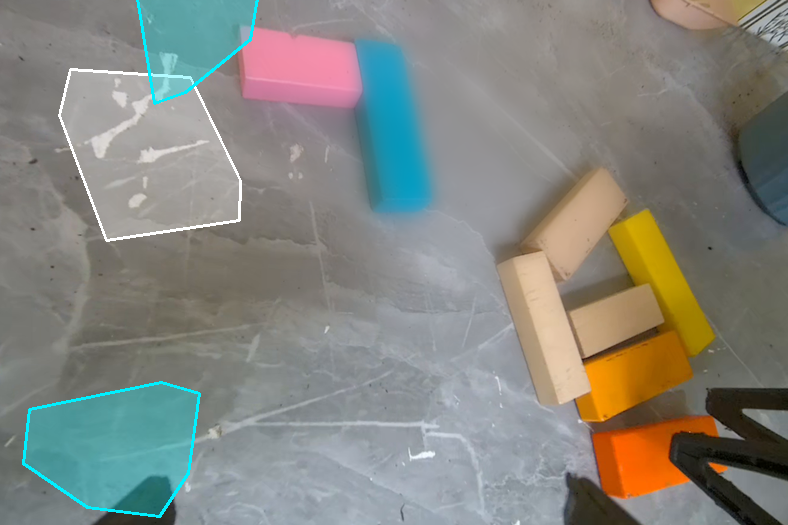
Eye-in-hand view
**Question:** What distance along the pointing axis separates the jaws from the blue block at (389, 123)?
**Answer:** Around 6.2 inches.

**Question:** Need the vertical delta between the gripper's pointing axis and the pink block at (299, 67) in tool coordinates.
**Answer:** Up by 3.3 inches.

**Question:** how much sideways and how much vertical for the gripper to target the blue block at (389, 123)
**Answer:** Right by 0.6 inches; up by 2.3 inches.

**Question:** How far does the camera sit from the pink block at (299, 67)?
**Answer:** Around 7.8 inches.

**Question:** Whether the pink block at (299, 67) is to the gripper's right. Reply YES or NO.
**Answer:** NO.

